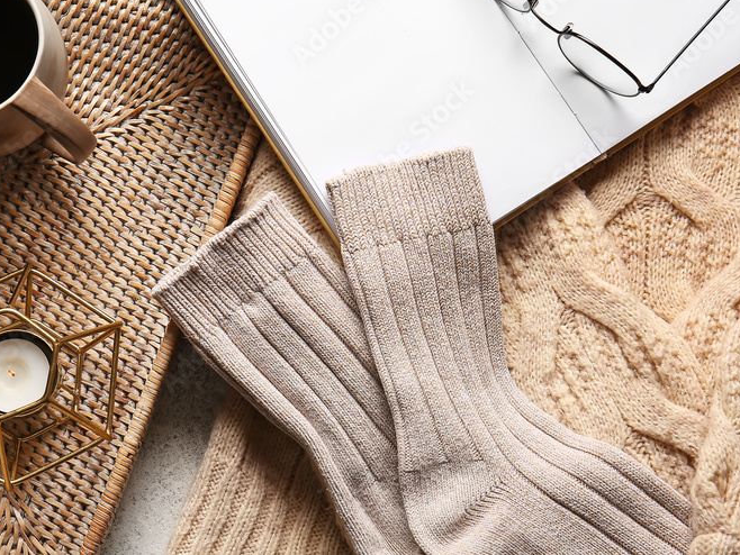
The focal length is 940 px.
Query: What distance is the ribbed sock cuff located at <236, 263> from the camera at? Answer in a sentence.
Result: The distance from the camera to the ribbed sock cuff located at <236, 263> is 49.7 cm.
Query: What distance is the beige cup located at <9, 112> from the camera at? Answer in a sentence.
Result: The distance from the camera to the beige cup located at <9, 112> is 43.4 cm.
Query: What distance is the gold geometric candle holder located at <11, 419> from the camera at? Answer in a sentence.
Result: The distance from the camera to the gold geometric candle holder located at <11, 419> is 48.0 cm.
Query: What distance is the white candle located at <12, 371> from the camera at? Answer in a sentence.
Result: The distance from the camera to the white candle located at <12, 371> is 47.7 cm.
Query: What distance is the point at <348, 37> from the camera at? Answer in a sentence.
Result: The distance from the camera to the point at <348, 37> is 51.0 cm.
Query: What distance is the point at <443, 411> from the camera at? Answer in a sentence.
Result: The distance from the camera to the point at <443, 411> is 49.3 cm.
Query: How far is the point at <519, 358> from where the picture was taken? Tell me briefly.
Result: The point at <519, 358> is at a depth of 51.1 cm.
